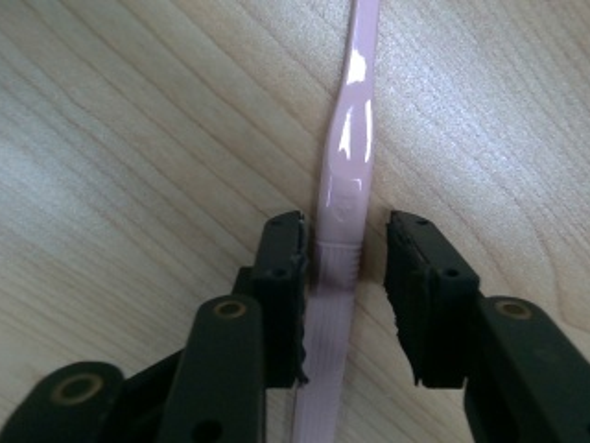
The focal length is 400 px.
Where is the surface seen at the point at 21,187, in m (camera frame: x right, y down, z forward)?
(-0.073, -0.009, 0.110)

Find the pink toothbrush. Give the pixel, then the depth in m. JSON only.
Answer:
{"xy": [345, 167], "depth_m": 0.100}

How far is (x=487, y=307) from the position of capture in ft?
0.22

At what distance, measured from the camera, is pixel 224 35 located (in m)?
0.10

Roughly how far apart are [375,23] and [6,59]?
0.09 metres

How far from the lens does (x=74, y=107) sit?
4.10 inches

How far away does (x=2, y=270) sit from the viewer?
0.12 meters

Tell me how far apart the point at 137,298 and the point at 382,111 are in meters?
0.09

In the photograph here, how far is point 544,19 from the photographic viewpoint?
9.5 cm

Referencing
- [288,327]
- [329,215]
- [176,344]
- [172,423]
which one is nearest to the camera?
[172,423]

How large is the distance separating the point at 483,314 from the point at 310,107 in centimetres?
6.4

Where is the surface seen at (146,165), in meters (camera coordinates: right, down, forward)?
(-0.039, -0.015, 0.107)

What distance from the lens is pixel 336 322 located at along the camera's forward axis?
9.6cm

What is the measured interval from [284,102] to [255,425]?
0.08 meters

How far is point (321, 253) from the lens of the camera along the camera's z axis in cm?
9.2

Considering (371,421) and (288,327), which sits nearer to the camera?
(288,327)

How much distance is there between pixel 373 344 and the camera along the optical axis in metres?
0.12

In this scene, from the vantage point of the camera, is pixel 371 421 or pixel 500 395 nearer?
pixel 500 395
